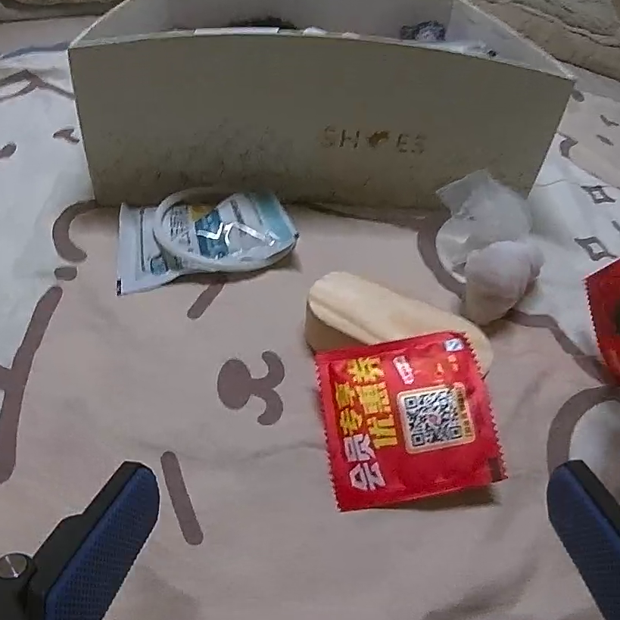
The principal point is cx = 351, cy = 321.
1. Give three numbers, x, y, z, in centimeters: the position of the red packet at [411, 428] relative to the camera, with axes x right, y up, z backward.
(2.3, -3.5, -16.8)
